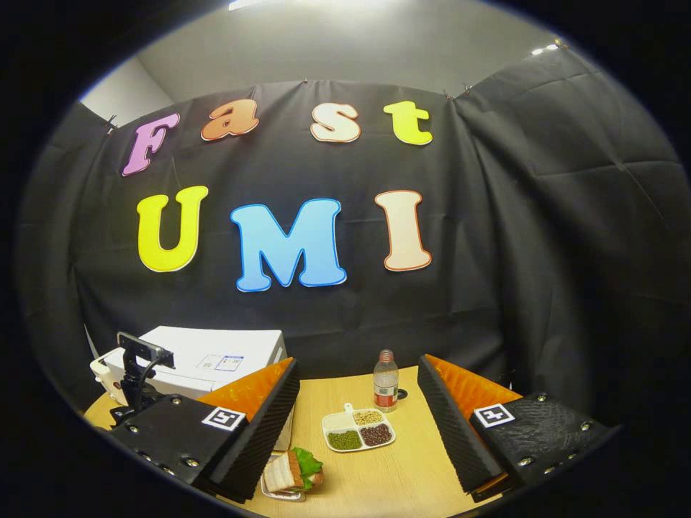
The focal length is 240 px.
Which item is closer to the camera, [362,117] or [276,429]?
[276,429]

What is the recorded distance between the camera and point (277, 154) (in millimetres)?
667

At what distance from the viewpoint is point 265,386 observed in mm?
105

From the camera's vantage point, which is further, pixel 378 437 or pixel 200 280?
pixel 200 280

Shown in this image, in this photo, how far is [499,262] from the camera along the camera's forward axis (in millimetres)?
687

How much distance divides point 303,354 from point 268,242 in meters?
0.405

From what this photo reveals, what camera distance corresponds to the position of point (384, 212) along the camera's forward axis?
0.716 metres

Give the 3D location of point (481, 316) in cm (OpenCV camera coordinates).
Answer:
(50.2, 23.9, 71.9)

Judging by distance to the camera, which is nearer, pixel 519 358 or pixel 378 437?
pixel 378 437

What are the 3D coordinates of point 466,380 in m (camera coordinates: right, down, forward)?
(0.067, 0.077, 0.099)

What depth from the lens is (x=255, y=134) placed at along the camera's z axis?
654mm

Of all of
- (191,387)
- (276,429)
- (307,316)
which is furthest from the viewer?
(307,316)

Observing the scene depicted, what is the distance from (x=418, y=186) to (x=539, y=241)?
46.5cm

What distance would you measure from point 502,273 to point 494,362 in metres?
0.409

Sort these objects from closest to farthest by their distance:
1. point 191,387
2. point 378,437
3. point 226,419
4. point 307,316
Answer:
point 226,419 → point 191,387 → point 378,437 → point 307,316

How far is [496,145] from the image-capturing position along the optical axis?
0.630 metres

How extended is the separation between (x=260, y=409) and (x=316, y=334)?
61.7cm

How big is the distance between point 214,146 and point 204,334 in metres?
0.693

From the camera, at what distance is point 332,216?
691 mm

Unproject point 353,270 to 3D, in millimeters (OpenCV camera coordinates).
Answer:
(25, 38, 694)

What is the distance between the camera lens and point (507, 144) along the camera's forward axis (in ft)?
1.911

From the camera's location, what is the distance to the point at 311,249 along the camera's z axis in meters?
0.676

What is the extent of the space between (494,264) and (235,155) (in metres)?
0.996
